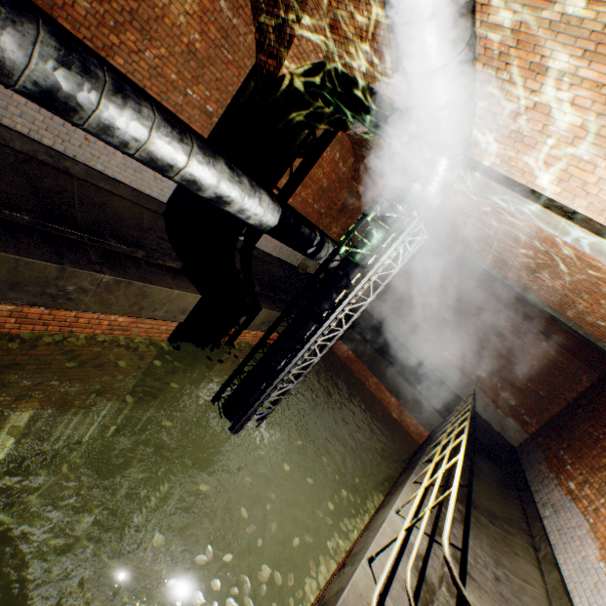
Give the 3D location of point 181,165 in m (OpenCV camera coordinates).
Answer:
(-1.43, -1.62, 3.68)

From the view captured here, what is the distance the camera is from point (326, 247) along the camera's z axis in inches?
273

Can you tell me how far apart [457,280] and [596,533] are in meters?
9.70

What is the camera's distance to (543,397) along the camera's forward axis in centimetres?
1131

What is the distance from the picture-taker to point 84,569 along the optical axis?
5.79 meters

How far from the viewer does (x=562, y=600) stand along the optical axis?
14.0 feet

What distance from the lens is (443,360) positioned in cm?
1308

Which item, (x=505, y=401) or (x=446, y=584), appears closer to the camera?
(x=446, y=584)

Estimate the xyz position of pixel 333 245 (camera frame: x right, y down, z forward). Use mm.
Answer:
(717, -1352, 7332)

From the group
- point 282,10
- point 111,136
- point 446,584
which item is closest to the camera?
point 111,136

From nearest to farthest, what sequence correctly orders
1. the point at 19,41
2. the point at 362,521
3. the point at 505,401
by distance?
the point at 19,41, the point at 362,521, the point at 505,401

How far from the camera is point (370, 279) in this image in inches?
181

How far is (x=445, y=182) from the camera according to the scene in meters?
4.30

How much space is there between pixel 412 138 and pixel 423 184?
3.25ft

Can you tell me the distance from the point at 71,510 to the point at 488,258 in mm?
10973

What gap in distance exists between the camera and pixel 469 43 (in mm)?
2724

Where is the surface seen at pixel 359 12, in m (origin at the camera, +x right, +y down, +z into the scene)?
(0.71, -3.63, 3.89)

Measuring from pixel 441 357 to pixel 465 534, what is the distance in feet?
28.8

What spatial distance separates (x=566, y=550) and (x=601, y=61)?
6880mm

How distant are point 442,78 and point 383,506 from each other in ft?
19.8

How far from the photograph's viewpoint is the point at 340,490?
1169 cm

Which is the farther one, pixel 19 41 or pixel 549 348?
pixel 549 348

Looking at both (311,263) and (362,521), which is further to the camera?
(311,263)
